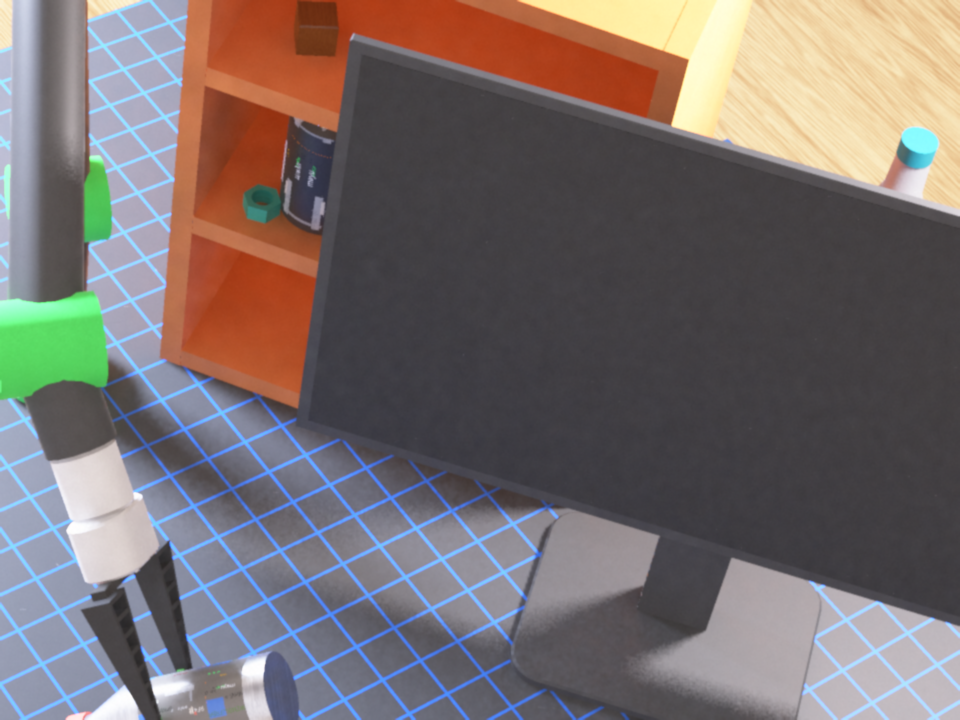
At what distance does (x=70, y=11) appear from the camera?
174.8 cm

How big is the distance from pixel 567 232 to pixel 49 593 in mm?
508

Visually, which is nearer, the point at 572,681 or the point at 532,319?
the point at 532,319

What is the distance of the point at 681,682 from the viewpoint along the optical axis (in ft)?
6.487

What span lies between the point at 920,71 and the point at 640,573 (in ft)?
6.563

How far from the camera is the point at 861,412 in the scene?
1.787 m

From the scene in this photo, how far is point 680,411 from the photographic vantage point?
1.833m

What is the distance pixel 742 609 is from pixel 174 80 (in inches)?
28.35

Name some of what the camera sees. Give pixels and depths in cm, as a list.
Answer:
- monitor (645, 373): 181.5 cm
- block (316, 28): 189.0 cm

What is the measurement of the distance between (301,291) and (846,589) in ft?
1.755

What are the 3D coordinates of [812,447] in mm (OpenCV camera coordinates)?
(230, 61, 1824)

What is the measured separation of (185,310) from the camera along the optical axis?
81.90 inches

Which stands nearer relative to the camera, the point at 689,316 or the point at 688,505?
the point at 689,316

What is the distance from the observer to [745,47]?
3858 millimetres

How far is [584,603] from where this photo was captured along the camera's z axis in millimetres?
2013

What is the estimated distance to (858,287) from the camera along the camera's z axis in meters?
1.706

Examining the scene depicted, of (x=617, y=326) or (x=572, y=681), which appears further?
(x=572, y=681)

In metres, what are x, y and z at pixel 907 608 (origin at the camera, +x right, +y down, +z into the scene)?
(0.311, 0.181, 1.918)
